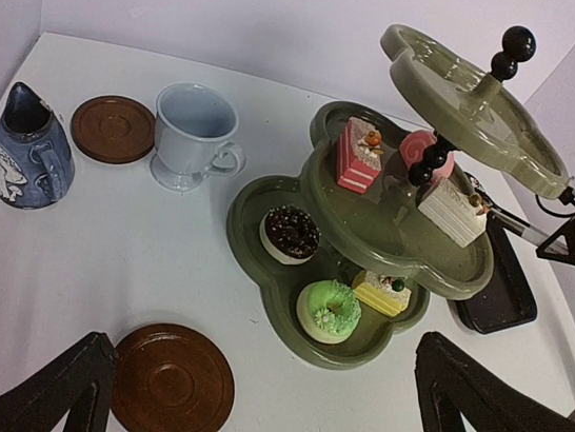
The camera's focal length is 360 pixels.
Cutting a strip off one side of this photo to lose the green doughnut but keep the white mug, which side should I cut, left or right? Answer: right
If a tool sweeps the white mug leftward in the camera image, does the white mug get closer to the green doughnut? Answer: no
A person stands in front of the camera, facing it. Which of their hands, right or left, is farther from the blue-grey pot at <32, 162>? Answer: left
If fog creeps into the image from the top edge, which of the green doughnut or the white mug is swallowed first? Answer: the white mug
